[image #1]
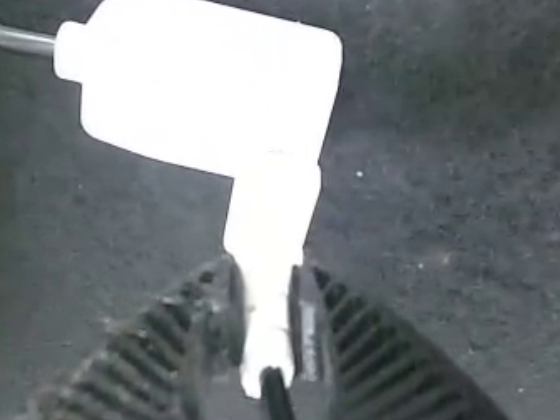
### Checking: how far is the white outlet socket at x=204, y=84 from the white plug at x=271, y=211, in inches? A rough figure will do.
Approximately 1 in.

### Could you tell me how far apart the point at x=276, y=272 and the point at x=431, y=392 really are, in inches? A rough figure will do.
Just about 2 in.

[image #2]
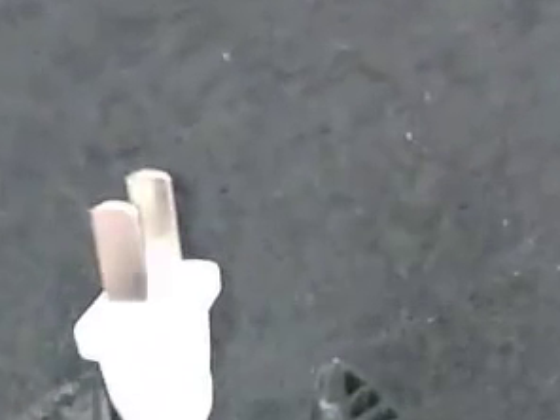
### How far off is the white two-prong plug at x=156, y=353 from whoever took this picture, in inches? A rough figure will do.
About 4 in from the camera.

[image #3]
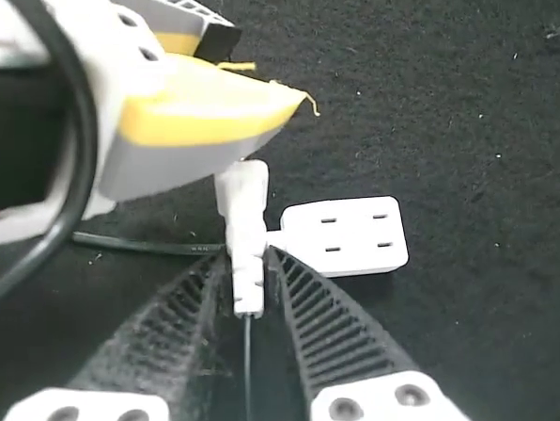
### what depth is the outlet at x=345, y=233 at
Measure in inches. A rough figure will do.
Somewhere near 7 in.

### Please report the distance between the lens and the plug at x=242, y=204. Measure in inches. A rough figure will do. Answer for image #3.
5 in or so.

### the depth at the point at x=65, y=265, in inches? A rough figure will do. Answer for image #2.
It's 5 in away.

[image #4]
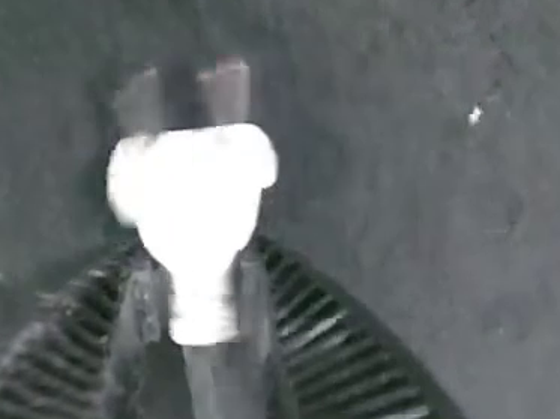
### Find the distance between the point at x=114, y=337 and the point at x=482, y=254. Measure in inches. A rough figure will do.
approx 3 in

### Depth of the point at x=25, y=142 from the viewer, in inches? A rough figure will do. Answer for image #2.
I'd say 5 in.

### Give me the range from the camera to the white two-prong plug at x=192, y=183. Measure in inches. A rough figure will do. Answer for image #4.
It's 4 in away.

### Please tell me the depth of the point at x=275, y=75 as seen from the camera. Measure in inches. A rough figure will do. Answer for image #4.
It's roughly 4 in from the lens.

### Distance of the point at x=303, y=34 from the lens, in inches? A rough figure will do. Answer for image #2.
5 in from the camera.

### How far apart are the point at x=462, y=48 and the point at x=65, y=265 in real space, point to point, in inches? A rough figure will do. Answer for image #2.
Just about 3 in.

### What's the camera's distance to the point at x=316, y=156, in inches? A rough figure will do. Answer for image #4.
It's roughly 5 in from the lens.

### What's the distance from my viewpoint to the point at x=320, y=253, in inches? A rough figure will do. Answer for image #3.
Maybe 7 in.

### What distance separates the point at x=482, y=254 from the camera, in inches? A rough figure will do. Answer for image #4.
Somewhere near 5 in.

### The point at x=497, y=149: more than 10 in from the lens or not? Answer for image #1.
no

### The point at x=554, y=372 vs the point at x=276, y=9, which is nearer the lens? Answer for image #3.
The point at x=554, y=372, I think.

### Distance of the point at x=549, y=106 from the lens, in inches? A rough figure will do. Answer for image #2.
Somewhere near 5 in.

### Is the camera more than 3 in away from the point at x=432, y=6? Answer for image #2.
yes

